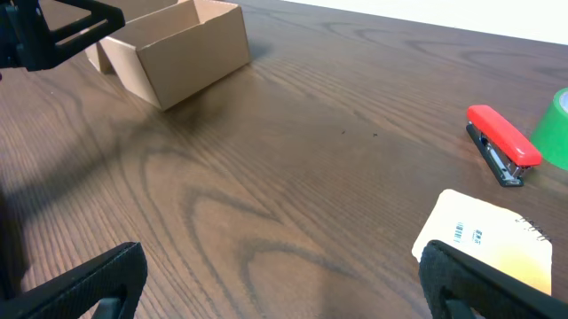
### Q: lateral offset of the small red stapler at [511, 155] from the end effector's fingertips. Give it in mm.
Estimate: 209 mm to the right.

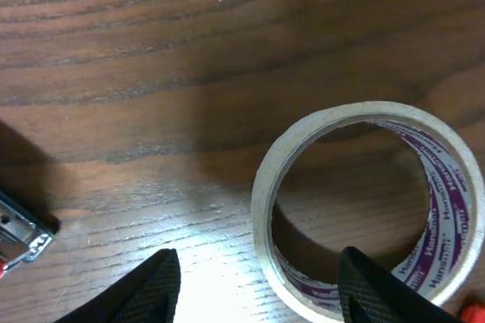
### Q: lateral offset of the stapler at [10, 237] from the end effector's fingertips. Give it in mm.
Estimate: 102 mm to the left.

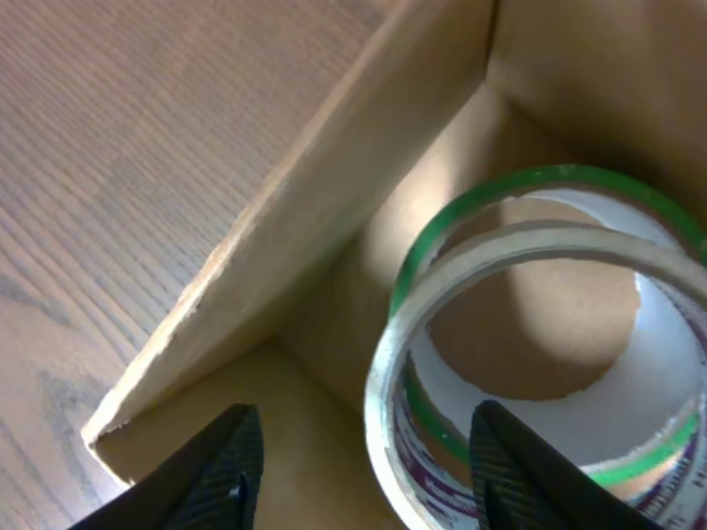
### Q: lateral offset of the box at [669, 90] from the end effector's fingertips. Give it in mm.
Estimate: 63 mm to the right.

